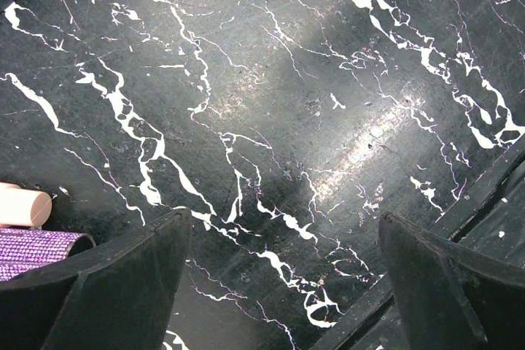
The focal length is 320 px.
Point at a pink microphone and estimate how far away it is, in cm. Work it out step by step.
Position in the image: (17, 206)
Opposite edges: (18, 226), (19, 185)
Apparent span = sqrt((19 - 18)^2 + (226 - 185)^2) = 41 px
Physical span: about 2.8 cm
Distance = focal length * physical span / apparent span = 320 * 2.8 / 41 = 21.9 cm
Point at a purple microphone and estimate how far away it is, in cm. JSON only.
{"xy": [25, 250], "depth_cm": 19.8}
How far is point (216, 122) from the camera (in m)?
0.241
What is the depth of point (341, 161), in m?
0.253
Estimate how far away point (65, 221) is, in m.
0.238
